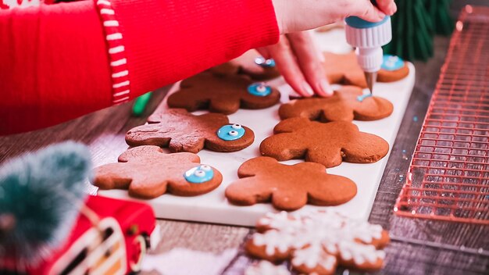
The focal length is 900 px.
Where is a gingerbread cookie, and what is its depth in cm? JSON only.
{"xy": [288, 184], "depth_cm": 73.5}
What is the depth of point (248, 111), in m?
0.88
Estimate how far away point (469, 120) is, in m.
0.86
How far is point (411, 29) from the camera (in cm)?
99.9
